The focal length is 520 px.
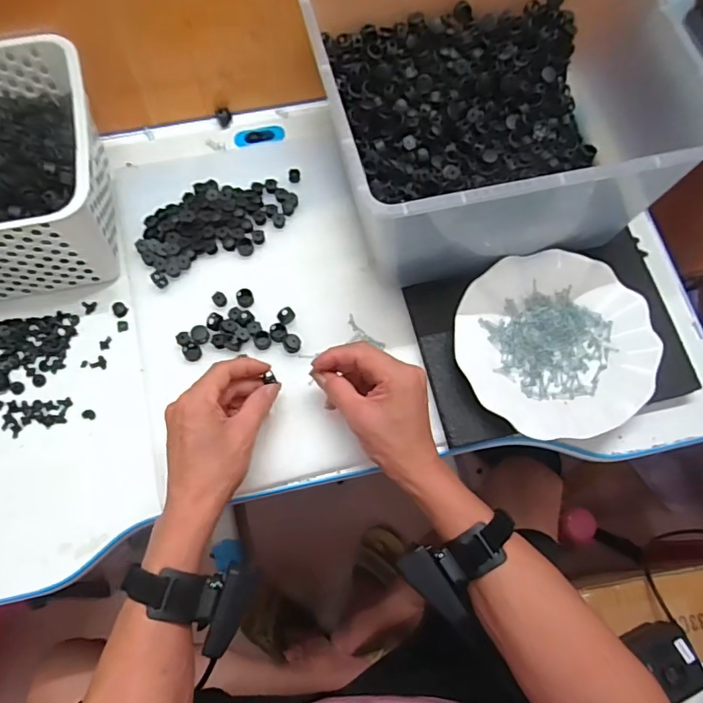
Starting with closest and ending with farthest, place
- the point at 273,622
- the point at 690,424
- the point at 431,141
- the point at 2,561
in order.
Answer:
1. the point at 2,561
2. the point at 690,424
3. the point at 431,141
4. the point at 273,622

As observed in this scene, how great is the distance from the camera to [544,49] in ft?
1.983

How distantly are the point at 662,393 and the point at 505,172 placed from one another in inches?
10.83

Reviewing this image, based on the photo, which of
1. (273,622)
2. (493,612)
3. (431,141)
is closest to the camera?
(493,612)

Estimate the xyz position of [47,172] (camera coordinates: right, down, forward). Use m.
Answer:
(-0.270, -0.153, 0.497)

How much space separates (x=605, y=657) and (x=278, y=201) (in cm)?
51.1

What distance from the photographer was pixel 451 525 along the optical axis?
0.399 m

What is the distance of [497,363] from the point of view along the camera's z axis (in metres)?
0.493

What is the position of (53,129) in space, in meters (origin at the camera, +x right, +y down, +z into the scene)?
(-0.288, -0.208, 0.551)

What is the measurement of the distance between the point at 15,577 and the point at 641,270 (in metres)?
0.664

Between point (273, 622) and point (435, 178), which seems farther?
point (273, 622)

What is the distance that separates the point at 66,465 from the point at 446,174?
0.464 m

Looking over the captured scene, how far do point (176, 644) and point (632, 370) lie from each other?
45.3 centimetres

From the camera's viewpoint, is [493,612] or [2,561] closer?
[493,612]

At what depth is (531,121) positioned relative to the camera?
60.2 cm

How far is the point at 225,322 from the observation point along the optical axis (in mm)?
515

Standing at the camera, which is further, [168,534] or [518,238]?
[518,238]

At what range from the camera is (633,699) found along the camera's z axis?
0.309 metres

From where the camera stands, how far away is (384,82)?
0.584 meters

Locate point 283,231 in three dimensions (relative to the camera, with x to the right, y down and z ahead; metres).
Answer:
(-0.070, -0.119, 0.574)

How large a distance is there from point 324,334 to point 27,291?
30.0 cm

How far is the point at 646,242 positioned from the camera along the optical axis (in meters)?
0.582

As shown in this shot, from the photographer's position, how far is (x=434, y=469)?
41.8cm
